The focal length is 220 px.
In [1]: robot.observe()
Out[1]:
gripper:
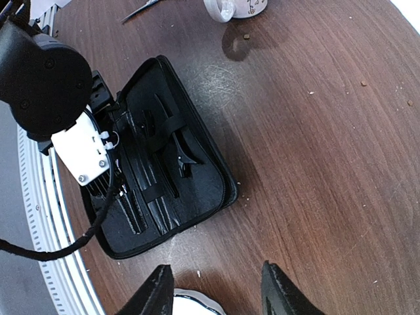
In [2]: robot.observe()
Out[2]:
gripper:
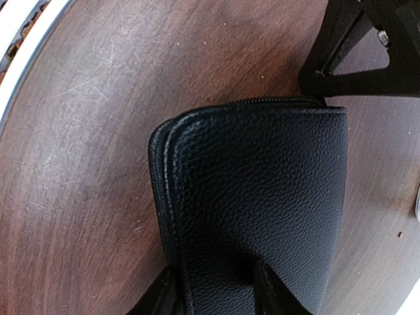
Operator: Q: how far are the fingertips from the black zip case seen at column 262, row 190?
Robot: 4.5 cm
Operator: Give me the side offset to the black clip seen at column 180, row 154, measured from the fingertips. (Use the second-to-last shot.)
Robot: 3.8 cm to the left
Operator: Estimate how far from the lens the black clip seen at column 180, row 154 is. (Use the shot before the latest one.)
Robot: 24.4 cm
